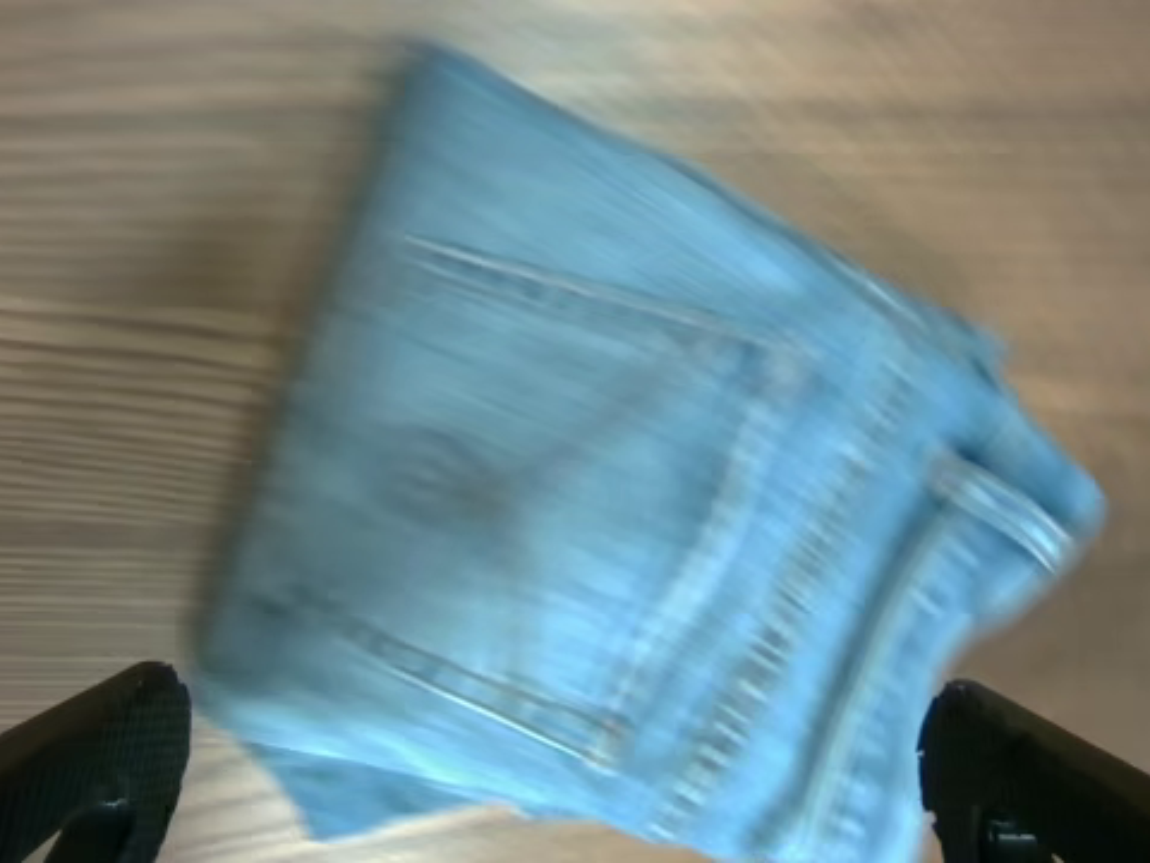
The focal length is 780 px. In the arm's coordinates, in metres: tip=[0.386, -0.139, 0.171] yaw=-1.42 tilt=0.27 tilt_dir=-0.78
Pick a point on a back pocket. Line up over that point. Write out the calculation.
Back pocket: pixel (535, 415)
Where the gripper would land: (453, 415)
Offset right in the picture: about 0.023 m
Offset up in the picture: about 0.000 m
Picture right, in the arm's axes = (cos(yaw), sin(yaw)) = (cos(-1.42), sin(-1.42)) = (0.150, -0.989)
Picture up, in the arm's axes = (-sin(yaw), cos(yaw)) = (0.989, 0.150)
Move = offset right * picture right + offset up * picture up = 0.023 * (0.150, -0.989) + 0.000 * (0.989, 0.150) = (0.003, -0.023) m
Target = tip + move = (0.386, -0.139) + (0.003, -0.023) = (0.389, -0.162) m
Distance to move = sqrt(0.003^2 + (-0.023)^2) = 0.023 m
Lined up before moving (within 0.02 m)? 0.023 >= 0.02, so no
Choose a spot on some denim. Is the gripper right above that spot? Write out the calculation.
Denim: pixel (667, 492)
Where the gripper would land: (453, 415)
Offset right in the picture: about 0.064 m
Offset up in the picture: about -0.027 m
Picture right, in the arm's axes = (cos(yaw), sin(yaw)) = (cos(-1.42), sin(-1.42)) = (0.150, -0.989)
Picture up, in the arm's axes = (-sin(yaw), cos(yaw)) = (0.989, 0.150)
Move = offset right * picture right + offset up * picture up = 0.064 * (0.150, -0.989) + (-0.027) * (0.989, 0.150) = (-0.017, -0.067) m
Target = tip + move = (0.386, -0.139) + (-0.017, -0.067) = (0.369, -0.206) m
Distance to move = sqrt((-0.017)^2 + (-0.067)^2) = 0.069 m
Lined up (within 0.02 m)? 0.069 >= 0.02, so no
